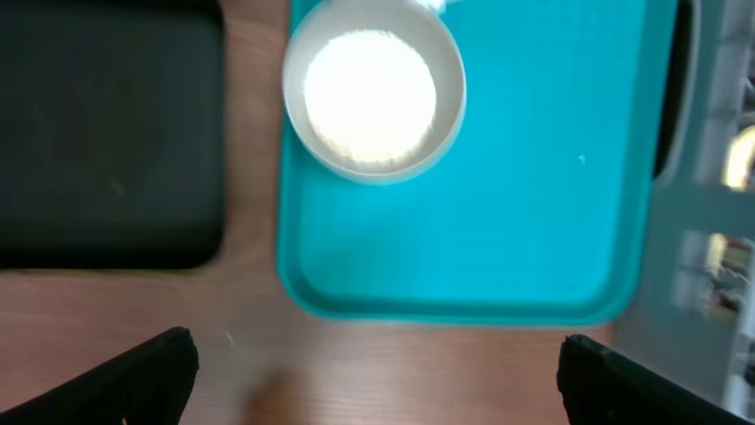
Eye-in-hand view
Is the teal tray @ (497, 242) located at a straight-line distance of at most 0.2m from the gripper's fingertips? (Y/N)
N.
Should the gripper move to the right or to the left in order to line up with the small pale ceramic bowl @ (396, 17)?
Right.
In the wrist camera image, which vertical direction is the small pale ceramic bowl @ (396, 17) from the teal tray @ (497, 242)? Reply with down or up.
Up.
